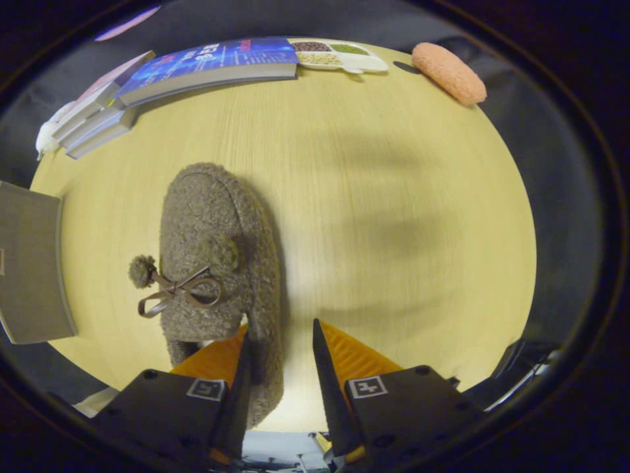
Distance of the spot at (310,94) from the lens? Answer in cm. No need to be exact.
21 cm
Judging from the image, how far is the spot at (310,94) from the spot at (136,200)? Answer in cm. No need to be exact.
25 cm
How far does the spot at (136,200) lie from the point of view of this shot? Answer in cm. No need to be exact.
18 cm
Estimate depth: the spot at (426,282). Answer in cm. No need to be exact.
18 cm
